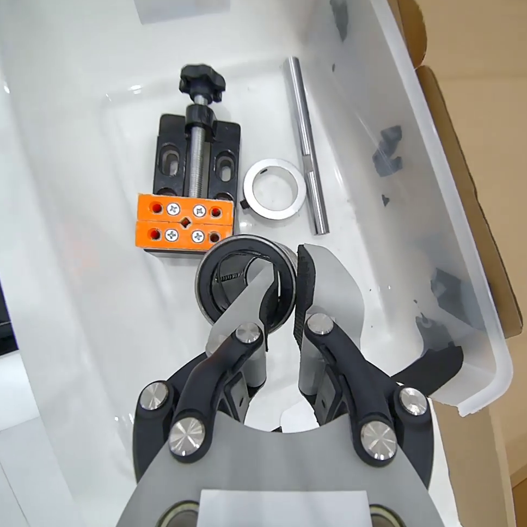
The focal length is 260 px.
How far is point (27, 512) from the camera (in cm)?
19.2
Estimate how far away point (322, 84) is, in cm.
21.2
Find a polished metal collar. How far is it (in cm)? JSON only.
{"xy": [297, 195], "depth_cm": 21.6}
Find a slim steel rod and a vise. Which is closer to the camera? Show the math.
Slim steel rod: pixel (304, 142), depth ≈ 22.1 cm
Vise: pixel (194, 181), depth ≈ 18.8 cm
Comparison: 18.8 < 22.1
Answer: vise
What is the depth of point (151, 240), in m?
0.169
